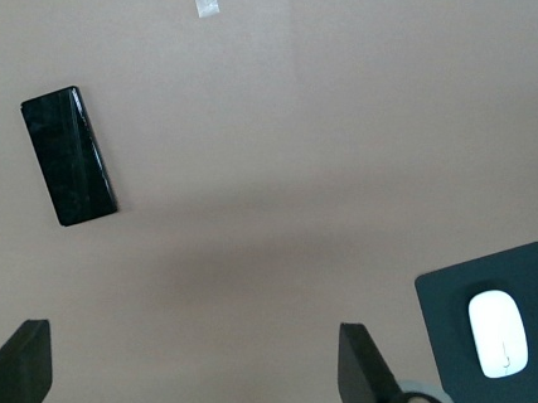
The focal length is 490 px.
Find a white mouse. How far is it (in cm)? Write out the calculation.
Pixel: (498, 333)
Edge pixels: (489, 291), (509, 376)
Size in the image = sqrt((509 - 489)**2 + (376 - 291)**2) = 87 px
True size ~ 10.8 cm
Distance from the camera = focal length * true size / size in the image = 490 * 10.8 / 87 = 60.8 cm
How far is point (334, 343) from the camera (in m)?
0.603
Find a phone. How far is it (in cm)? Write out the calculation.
Pixel: (56, 117)
Edge pixels: (48, 93), (90, 220)
Size in the image = sqrt((90 - 48)**2 + (220 - 93)**2) = 134 px
True size ~ 15.7 cm
Distance from the camera = focal length * true size / size in the image = 490 * 15.7 / 134 = 57.4 cm
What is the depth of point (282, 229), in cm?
58.6
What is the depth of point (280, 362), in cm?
60.8
